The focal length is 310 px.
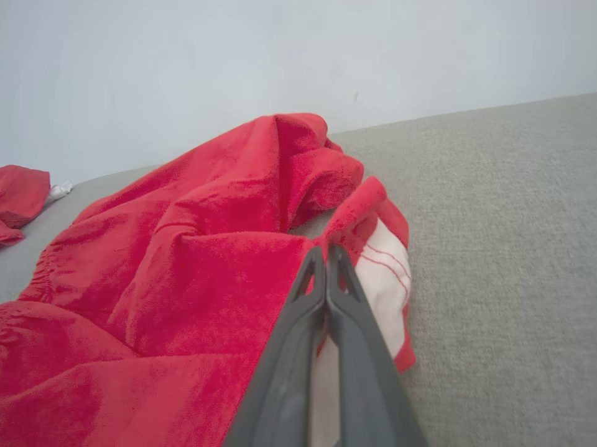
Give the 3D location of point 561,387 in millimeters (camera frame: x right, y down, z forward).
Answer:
(105, 66, 104)

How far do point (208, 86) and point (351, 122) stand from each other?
281 millimetres

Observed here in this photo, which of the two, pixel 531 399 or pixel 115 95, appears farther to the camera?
pixel 115 95

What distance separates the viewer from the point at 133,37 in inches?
24.14

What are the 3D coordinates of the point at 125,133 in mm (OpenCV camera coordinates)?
(-382, -200, 746)

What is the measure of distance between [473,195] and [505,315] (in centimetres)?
9.7

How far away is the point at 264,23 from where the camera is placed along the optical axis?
0.528 meters

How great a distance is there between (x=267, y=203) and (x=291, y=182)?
0.107 ft

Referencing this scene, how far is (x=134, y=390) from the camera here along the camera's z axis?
14.7 centimetres

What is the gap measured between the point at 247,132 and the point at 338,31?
0.356m

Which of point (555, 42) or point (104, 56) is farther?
point (104, 56)

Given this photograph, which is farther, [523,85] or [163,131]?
[163,131]

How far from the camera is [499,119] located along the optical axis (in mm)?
289

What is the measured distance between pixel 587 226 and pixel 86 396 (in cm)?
28.1

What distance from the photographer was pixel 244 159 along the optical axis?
21.9 cm

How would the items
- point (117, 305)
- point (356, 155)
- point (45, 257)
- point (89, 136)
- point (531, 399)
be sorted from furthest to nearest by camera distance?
1. point (89, 136)
2. point (356, 155)
3. point (45, 257)
4. point (117, 305)
5. point (531, 399)

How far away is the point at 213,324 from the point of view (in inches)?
6.81

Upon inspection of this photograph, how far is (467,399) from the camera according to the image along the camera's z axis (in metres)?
0.114

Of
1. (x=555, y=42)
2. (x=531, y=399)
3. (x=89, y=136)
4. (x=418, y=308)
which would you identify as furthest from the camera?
(x=89, y=136)

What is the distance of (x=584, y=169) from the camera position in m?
0.190

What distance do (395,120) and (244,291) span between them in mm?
476

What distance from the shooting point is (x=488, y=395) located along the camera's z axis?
0.112 m

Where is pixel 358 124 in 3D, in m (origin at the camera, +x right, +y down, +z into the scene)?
(0.111, -0.182, 0.567)
